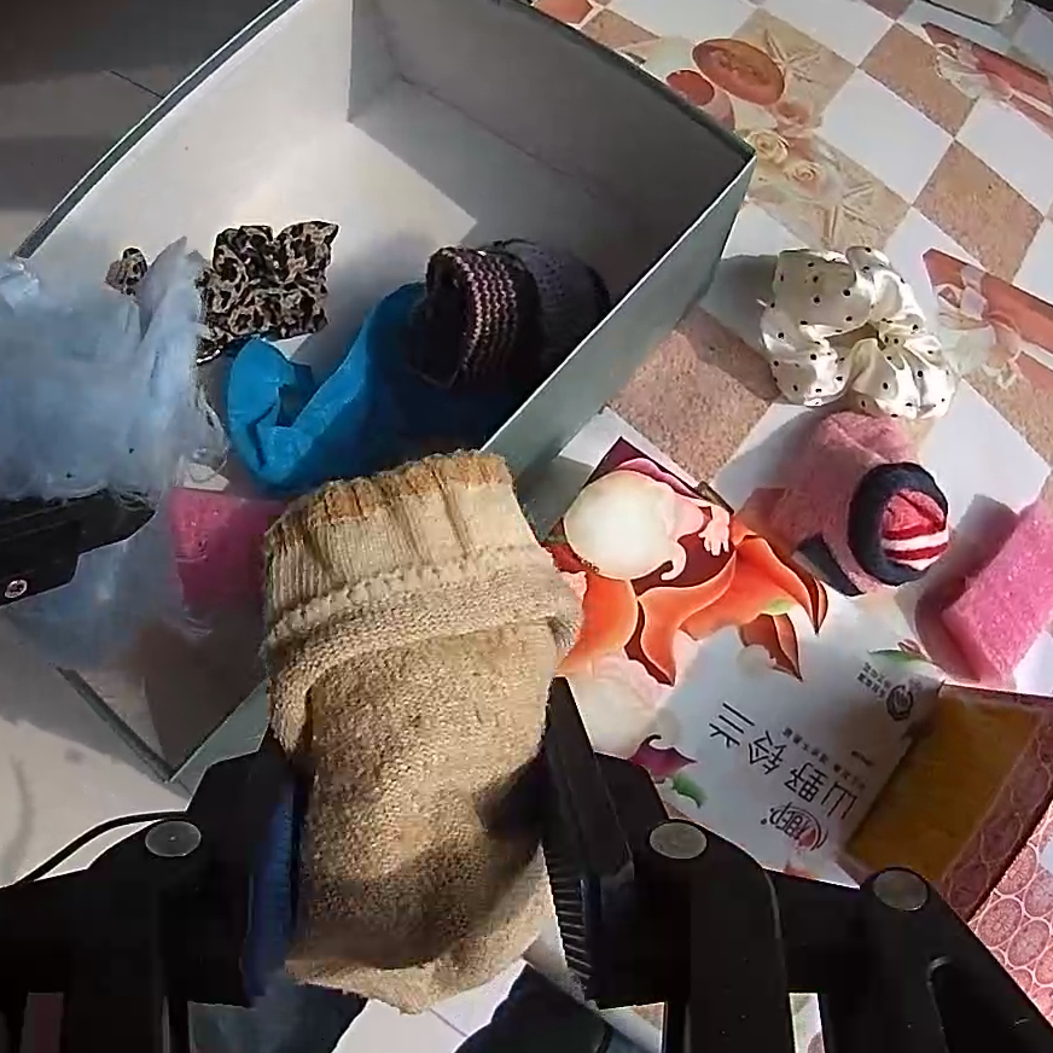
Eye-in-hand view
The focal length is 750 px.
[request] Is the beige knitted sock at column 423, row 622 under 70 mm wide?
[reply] Yes
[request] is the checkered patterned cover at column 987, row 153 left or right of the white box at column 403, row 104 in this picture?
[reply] Right
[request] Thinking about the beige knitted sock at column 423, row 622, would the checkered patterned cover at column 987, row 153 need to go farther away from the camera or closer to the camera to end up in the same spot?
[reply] Closer
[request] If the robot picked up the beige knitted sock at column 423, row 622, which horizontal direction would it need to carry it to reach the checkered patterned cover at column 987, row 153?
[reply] Right
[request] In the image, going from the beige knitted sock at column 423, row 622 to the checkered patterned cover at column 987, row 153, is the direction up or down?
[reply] Up
